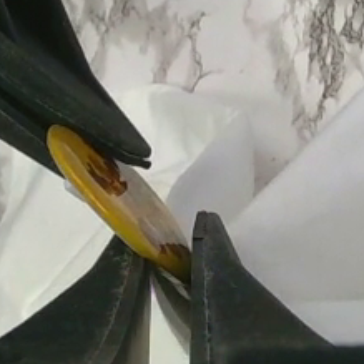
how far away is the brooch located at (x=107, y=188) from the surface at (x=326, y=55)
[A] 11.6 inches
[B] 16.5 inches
[A]
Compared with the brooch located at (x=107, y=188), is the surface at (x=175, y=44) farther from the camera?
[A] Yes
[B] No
[A]
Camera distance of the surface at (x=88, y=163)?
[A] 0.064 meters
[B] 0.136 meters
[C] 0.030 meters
[B]
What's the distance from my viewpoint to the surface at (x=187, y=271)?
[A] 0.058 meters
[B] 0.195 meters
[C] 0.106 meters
[C]
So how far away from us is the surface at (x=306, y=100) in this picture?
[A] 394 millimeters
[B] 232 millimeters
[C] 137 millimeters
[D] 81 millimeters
[A]
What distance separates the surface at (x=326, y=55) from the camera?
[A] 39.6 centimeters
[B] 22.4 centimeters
[A]
